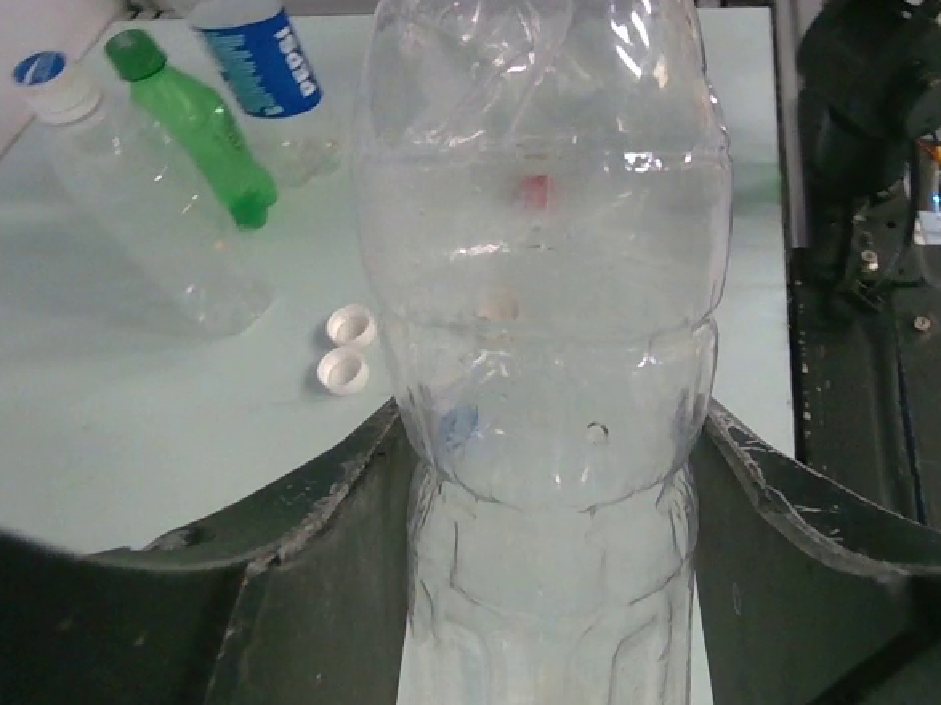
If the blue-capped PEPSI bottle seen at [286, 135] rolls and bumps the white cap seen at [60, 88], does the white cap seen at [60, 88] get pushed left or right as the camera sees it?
left
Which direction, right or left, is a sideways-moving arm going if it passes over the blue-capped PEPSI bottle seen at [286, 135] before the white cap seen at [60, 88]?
left
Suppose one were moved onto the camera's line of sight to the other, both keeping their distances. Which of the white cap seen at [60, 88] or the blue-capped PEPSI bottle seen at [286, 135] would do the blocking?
the white cap
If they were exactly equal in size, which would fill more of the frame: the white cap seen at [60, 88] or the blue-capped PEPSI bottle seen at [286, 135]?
the white cap
